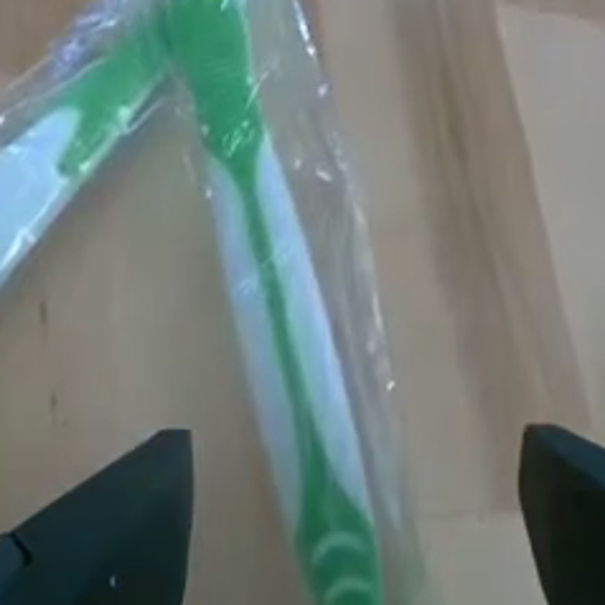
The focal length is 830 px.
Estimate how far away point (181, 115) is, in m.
0.144
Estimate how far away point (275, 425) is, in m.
0.124
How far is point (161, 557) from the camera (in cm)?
8.6
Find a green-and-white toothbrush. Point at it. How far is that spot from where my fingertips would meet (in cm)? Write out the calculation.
Where the fingertips would meet: pixel (368, 449), depth ≈ 11.0 cm
Green-and-white toothbrush: pixel (283, 326), depth ≈ 12.6 cm
Forward = object depth − fingertip depth = 12.6 − 11.0 = 1.6 cm
Right of the fingertips ≈ -1.1 cm
Down from the fingertips ≈ -1.6 cm
Distance = √(forward² + right² + down²) = √(1.6² + (-1.1)² + (-1.6)²) = 2.5 cm
